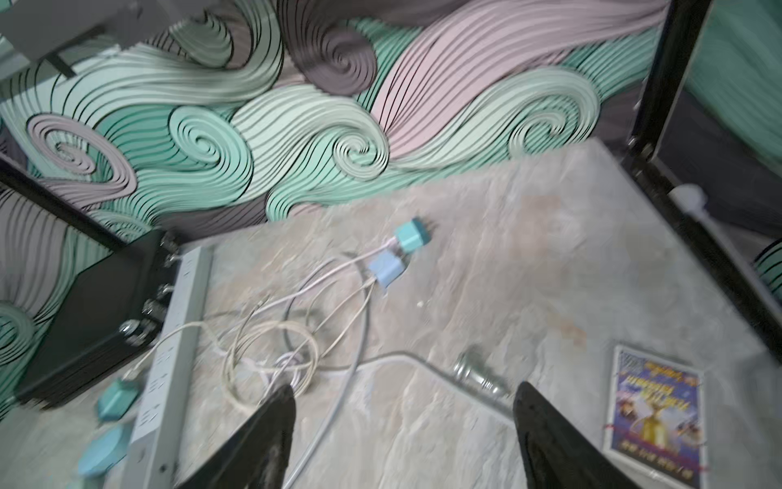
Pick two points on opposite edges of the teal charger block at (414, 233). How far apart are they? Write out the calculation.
Real span ≈ 4.8 cm
Opposite edges: (398, 243), (425, 228)
Span in pixels = √((425 - 398)² + (243 - 228)²) = 31 px
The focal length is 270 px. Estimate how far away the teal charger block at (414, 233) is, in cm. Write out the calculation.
Distance = focal length × real span / span in pixels = 270 × 4.8 / 31 = 41.8 cm
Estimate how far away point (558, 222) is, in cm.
39.1
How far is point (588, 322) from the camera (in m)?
0.30
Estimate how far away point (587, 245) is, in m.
0.36
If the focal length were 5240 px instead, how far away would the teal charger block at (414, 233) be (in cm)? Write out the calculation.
Distance = focal length × real span / span in pixels = 5240 × 4.8 / 31 = 811.4 cm
